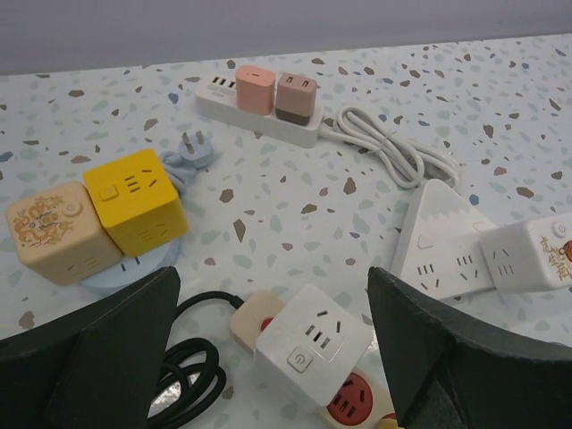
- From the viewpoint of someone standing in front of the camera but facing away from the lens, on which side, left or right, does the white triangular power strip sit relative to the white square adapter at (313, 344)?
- Right.
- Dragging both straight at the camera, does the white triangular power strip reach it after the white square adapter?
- Yes.
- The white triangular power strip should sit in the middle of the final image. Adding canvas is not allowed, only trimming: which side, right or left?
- Left.
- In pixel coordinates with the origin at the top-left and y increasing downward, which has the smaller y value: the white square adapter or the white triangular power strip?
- The white triangular power strip.
